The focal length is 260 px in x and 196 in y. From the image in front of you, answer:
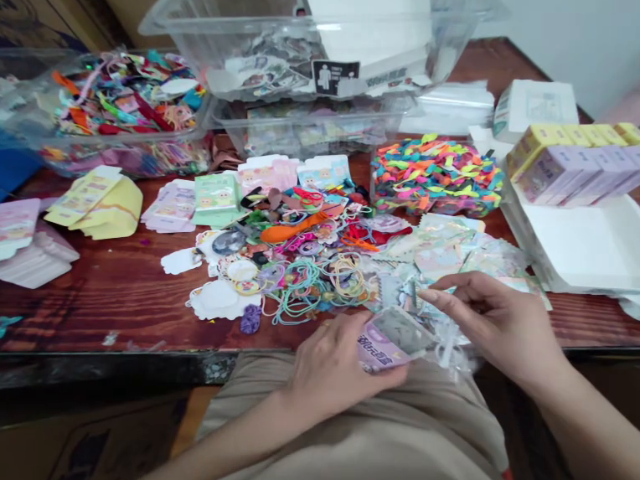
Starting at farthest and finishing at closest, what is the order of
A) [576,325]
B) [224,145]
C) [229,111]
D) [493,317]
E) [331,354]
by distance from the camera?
[224,145] > [229,111] > [576,325] > [331,354] > [493,317]

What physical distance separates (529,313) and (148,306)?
0.439 m

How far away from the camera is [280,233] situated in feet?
1.204

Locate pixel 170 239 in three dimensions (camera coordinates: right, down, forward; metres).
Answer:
(-0.247, -0.001, 0.442)

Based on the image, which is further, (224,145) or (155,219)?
(224,145)

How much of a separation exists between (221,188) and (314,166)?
0.170 metres

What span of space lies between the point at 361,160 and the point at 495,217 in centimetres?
28.1

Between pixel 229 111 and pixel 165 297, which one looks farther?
pixel 229 111

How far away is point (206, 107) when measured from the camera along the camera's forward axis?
0.472m

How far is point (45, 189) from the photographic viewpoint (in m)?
0.527

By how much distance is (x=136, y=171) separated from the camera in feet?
1.671

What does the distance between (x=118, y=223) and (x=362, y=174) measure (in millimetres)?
433

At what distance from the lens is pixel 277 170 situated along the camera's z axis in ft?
1.610

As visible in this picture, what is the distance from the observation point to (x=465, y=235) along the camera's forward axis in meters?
0.392

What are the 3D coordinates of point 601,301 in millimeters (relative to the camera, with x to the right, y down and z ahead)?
(380, 111, 342)

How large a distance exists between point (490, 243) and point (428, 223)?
3.76 inches

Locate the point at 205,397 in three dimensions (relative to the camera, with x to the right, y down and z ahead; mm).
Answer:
(-217, 395, 467)

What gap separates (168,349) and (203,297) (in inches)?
3.68

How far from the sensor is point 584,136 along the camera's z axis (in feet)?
1.265

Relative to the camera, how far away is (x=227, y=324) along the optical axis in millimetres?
344

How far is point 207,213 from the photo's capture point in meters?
0.452

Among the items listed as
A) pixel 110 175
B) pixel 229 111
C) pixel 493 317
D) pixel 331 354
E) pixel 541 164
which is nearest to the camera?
pixel 493 317

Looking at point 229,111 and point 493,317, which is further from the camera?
point 229,111
